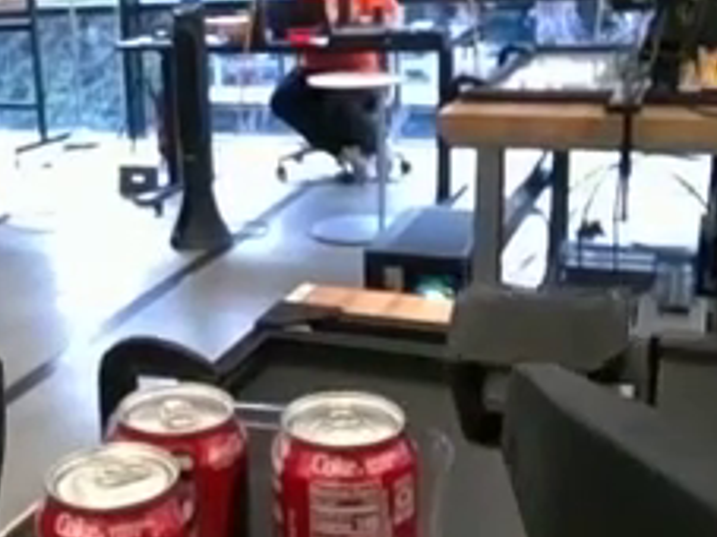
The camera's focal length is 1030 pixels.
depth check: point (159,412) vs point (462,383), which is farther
Point (159,412).

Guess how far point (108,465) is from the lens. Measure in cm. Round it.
41 cm.

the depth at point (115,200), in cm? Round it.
431 cm.

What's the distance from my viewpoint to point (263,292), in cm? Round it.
326 cm.

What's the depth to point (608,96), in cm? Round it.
210 cm.

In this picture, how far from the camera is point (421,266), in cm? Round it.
255 cm.

